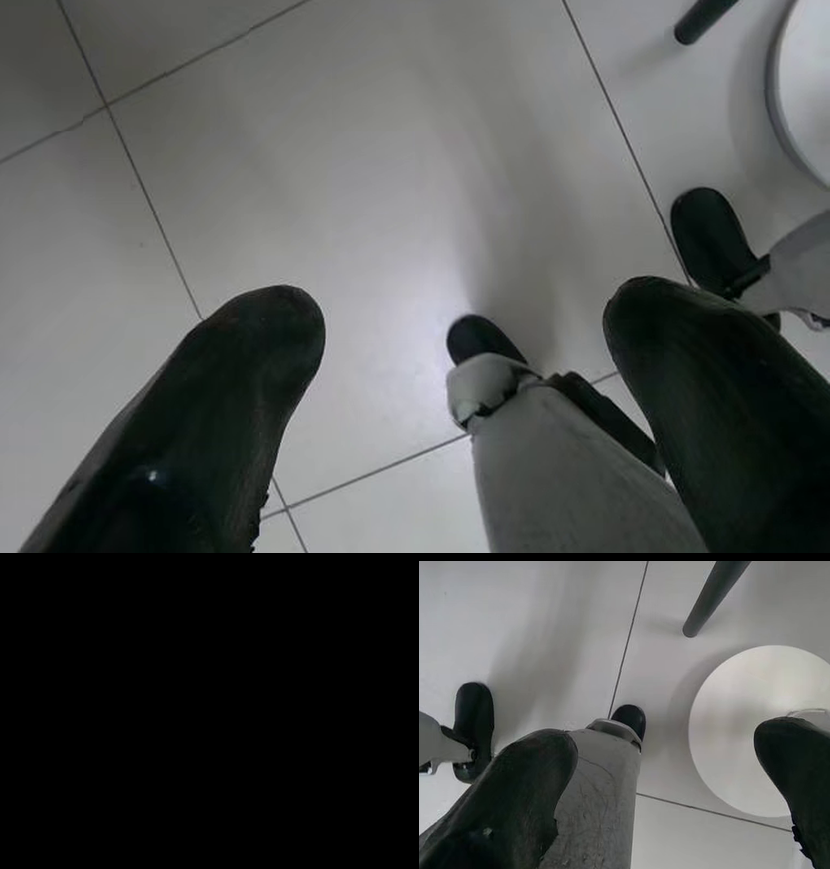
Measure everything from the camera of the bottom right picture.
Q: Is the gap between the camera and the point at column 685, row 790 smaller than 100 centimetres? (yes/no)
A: Yes.
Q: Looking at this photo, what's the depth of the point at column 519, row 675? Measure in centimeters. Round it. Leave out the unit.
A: 61
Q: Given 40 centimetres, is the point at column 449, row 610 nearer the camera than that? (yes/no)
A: No.
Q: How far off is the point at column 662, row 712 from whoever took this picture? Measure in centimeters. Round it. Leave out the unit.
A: 59
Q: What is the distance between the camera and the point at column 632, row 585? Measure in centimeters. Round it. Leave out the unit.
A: 60
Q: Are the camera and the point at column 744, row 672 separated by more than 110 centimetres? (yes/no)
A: No.
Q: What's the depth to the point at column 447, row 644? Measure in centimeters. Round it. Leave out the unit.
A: 62
